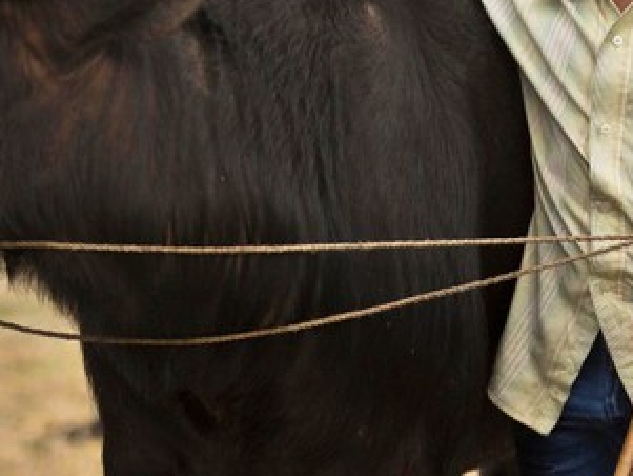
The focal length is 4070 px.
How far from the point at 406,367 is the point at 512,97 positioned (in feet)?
2.64

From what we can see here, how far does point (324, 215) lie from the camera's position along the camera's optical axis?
7032 mm

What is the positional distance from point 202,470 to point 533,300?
28.1 inches

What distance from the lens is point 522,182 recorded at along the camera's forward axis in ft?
25.6

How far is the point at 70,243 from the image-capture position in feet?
22.1

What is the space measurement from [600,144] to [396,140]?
36cm

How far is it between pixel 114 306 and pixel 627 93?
3.22 ft

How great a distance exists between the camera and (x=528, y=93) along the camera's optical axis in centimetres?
761

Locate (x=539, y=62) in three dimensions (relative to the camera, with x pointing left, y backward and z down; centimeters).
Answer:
(-41, -747, -32)

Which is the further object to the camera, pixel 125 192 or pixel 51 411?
pixel 51 411

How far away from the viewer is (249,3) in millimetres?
7131

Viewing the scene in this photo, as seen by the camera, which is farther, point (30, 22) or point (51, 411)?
point (51, 411)

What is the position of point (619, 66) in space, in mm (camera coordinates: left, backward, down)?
(-529, -7112, -300)

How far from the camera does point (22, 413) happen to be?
53.4 feet

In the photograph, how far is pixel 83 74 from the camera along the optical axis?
260 inches

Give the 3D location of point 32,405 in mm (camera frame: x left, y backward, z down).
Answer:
(1155, -16547, 680)

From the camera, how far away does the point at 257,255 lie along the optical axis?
6856 millimetres

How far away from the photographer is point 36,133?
6.63 m

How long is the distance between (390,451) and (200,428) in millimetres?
338

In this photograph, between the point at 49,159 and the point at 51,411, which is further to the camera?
the point at 51,411

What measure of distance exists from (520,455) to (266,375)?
83 centimetres
